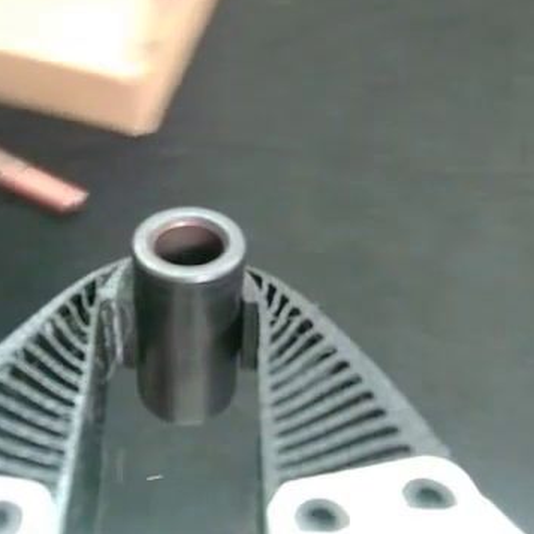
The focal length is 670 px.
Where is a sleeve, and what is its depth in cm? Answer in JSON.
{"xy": [187, 317], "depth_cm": 11.1}
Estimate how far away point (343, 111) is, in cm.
29.8
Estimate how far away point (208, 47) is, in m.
0.316
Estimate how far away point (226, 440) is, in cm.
23.1
